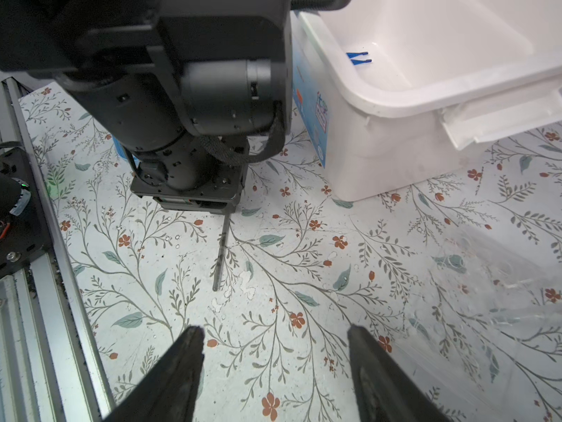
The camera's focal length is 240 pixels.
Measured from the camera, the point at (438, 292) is 25.6cm away.
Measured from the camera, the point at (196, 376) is 8.9cm away.
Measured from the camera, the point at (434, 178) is 31.5cm away.
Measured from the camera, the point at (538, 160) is 31.7cm away.
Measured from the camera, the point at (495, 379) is 22.4cm away.
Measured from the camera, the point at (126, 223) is 31.0cm away.
